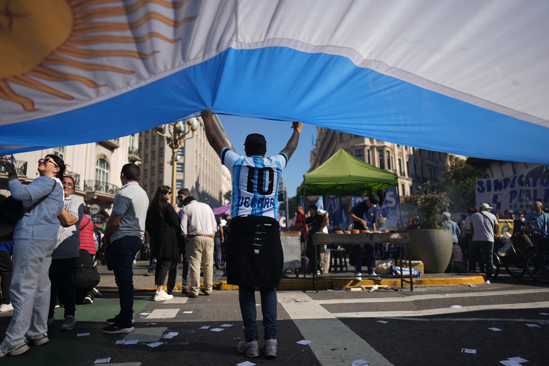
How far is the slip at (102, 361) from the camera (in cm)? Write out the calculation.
Opposite edges: (94, 361), (110, 359)
Physical size ≈ 12.4 cm
Size in pixels = √((110 − 94)² + (361 − 359)²) = 16 px
Focal length ≈ 370 px
Depth = focal length × physical size / size in pixels = 370 × 12.4 / 16 = 286.8 cm
